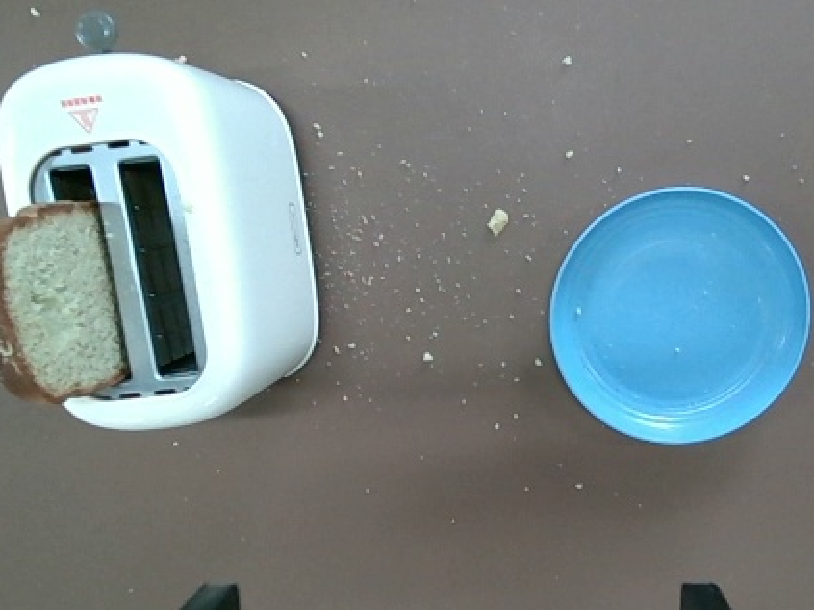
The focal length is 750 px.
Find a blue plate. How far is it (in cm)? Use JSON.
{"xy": [682, 305], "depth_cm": 57.9}
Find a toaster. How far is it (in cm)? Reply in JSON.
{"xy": [181, 151], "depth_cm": 42.0}
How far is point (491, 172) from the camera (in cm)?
57.3
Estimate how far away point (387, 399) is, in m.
0.605
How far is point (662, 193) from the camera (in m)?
0.549
